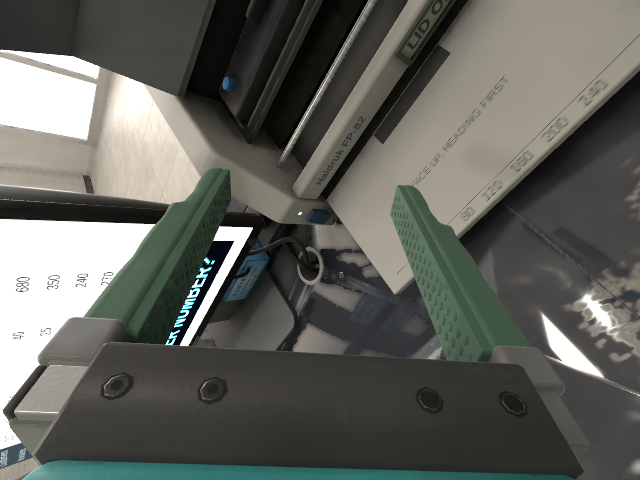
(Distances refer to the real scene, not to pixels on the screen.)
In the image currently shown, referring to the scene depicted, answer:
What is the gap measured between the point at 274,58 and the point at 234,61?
6.0 centimetres

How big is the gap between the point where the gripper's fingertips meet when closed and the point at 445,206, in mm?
181

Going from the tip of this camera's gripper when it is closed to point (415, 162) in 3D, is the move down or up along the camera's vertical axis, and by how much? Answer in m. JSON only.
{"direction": "up", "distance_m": 0.052}

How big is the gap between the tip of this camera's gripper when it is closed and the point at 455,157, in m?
0.188

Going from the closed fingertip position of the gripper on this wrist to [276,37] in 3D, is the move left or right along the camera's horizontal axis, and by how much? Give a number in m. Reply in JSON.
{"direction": "left", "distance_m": 0.041}

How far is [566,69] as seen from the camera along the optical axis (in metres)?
0.241

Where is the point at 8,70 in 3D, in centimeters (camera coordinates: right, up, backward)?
(-348.8, 189.8, -372.8)

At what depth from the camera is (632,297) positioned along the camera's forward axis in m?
0.250

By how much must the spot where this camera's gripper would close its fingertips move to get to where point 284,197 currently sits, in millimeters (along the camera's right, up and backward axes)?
(-36, 24, -206)

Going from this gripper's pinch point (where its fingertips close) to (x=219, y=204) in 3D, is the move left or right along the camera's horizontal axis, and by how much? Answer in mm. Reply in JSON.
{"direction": "left", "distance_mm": 39}

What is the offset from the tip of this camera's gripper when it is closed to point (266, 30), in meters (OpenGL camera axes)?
(-0.051, 0.189, -0.171)

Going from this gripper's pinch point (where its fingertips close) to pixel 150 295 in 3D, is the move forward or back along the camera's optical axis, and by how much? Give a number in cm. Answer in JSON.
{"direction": "back", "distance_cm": 8.1}

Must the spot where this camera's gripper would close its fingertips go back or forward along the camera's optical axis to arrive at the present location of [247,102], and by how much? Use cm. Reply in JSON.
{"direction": "forward", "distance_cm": 20.8}

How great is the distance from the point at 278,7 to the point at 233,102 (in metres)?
0.108

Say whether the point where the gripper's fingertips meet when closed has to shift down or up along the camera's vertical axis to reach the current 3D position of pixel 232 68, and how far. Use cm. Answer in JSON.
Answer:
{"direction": "up", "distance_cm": 17.5}

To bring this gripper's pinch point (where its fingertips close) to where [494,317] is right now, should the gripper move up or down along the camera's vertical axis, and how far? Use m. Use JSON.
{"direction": "down", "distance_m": 0.045}

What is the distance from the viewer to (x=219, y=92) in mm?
443

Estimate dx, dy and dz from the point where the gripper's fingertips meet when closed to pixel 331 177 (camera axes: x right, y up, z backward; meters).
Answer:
(0.016, 0.048, -0.213)

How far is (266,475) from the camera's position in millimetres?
46

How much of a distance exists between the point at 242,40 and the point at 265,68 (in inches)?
1.98
